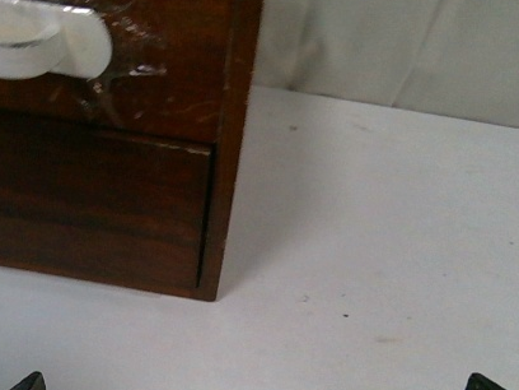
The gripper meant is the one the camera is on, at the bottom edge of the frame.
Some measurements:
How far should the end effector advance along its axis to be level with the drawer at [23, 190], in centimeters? approximately 19.7 centimeters
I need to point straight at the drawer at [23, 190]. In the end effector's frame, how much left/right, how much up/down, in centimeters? left by 11.2 centimeters, down by 3.4 centimeters
